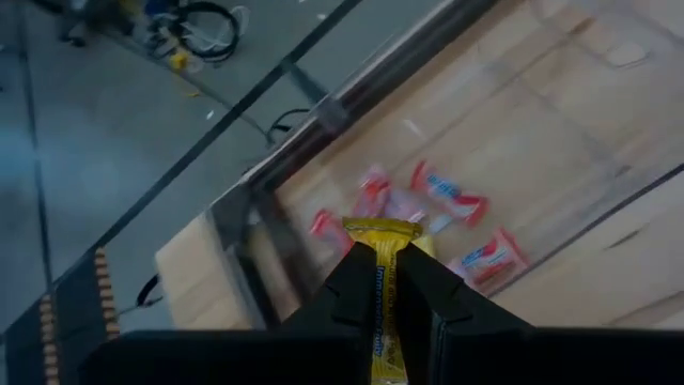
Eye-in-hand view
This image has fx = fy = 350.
Question: the camera and the spot at <258, 152> less than 340 cm apart?
(1) Yes (2) No
Answer: 1

Question: How much further from the camera does the spot at <83, 26> appear to be than the spot at <398, 112>?
(1) 215.2 cm (2) 385.6 cm
Answer: 1

Question: Is the distance from the camera to the spot at <277, 280> smaller than the distance from the camera to the spot at <566, 299>?
(1) No (2) Yes
Answer: 1

Question: Which one's nearer, the spot at <666, 221> or the spot at <24, 47>?
(1) the spot at <666, 221> (2) the spot at <24, 47>
Answer: 1

Question: need distance the spot at <24, 47> to the spot at <83, 26>
(1) 55.1 cm (2) 102.7 cm
Answer: 2

